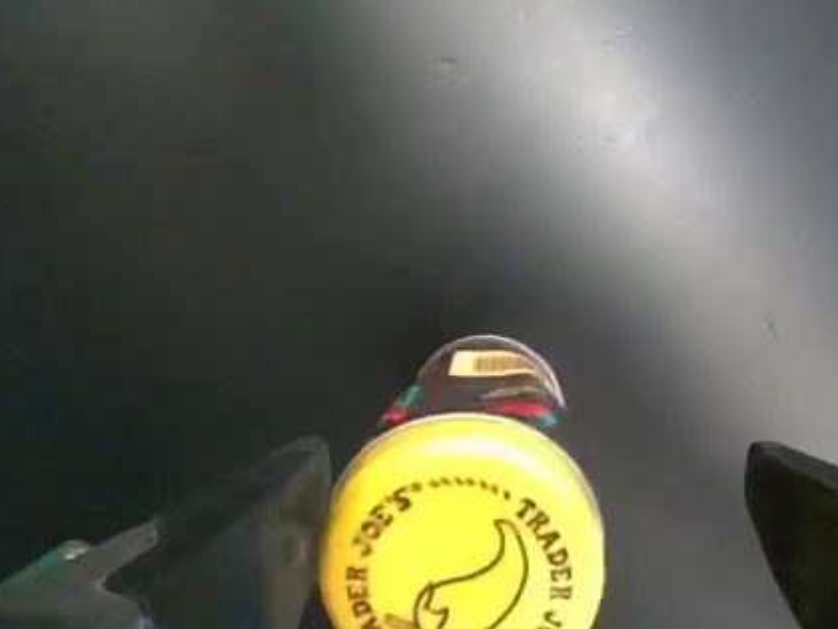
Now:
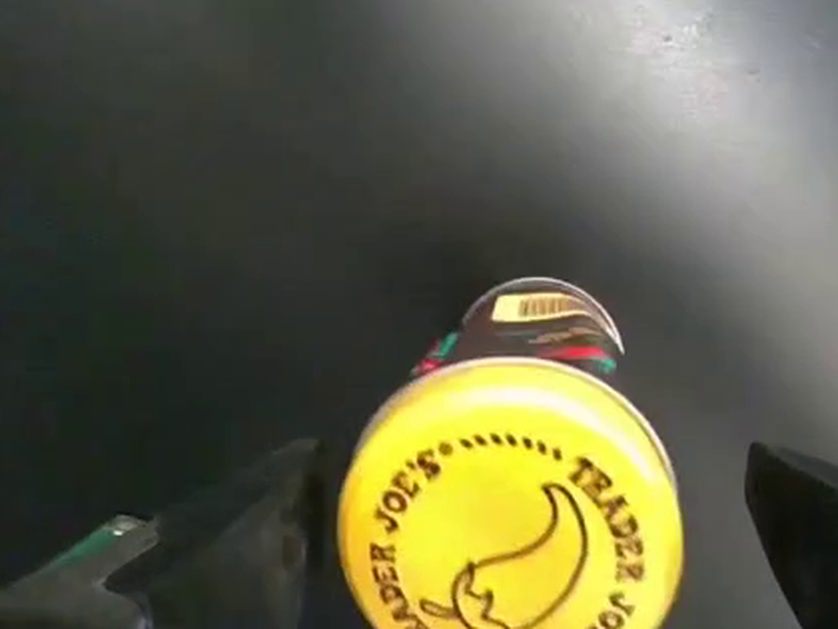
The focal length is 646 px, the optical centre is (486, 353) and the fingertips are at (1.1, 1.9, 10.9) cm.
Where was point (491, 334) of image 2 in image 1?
[450, 387]
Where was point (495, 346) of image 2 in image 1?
[454, 398]
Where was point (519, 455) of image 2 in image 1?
[476, 494]
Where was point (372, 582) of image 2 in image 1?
[345, 598]
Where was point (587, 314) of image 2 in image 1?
[532, 372]
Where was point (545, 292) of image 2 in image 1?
[496, 350]
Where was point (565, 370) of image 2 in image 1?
[513, 425]
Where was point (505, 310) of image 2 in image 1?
[462, 365]
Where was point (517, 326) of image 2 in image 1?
[472, 380]
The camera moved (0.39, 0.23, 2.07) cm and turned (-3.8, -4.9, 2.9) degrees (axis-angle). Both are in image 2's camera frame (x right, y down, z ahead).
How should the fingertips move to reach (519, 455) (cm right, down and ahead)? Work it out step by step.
Match in image 1: (476, 494)
Lens distortion: small
Without the rotation = (476, 494) rotated by (3.8, 4.9, -2.9) degrees = (537, 449)
Disparity in x = 537 - 519 = 18 px
Pixels from centre = 537 - 486 = 51 px
Depth = (focal length * move right - pixels from centre * move ahead) / disparity = (646 * 0.39 - 51 * 2.07) / 18 = (251.94 - 105.57) / 18 = 146.37 / 18 = 8.1 cm
Right of the camera = (x - centre x) * depth / focal length = (519 - 486) * 8.1 / 646 = 0.4 cm
Down from the camera = (y - centre y) * depth / focal length = (455 - 353) * 8.1 / 646 = 1.3 cm
From the fingertips = (right, down, depth) - fingertips = (0.4, 1.3, 8.1) - (1.1, 1.9, 10.9) = (-0.7, -0.6, -2.8) cm
Between the fingers? maybe
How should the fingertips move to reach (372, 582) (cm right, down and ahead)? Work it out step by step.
Match in image 1: (345, 598)
Lens distortion: small
Without the rotation = (345, 598) rotated by (3.8, 4.9, -2.9) degrees = (415, 552)
Disparity in x = 415 - 372 = 43 px
Pixels from centre = 415 - 486 = -71 px
Depth = (focal length * move right - pixels from centre * move ahead) / disparity = (646 * 0.39 - (-71) * 2.07) / 43 = (251.94 - (-146.97)) / 43 = 398.91 / 43 = 9.3 cm
Right of the camera = (x - centre x) * depth / focal length = (372 - 486) * 9.3 / 646 = -1.6 cm
Down from the camera = (y - centre y) * depth / focal length = (582 - 353) * 9.3 / 646 = 3.3 cm
From the fingertips = (right, down, depth) - fingertips = (-1.6, 3.3, 9.3) - (1.1, 1.9, 10.9) = (-2.7, 1.4, -1.6) cm
Between the fingers? maybe
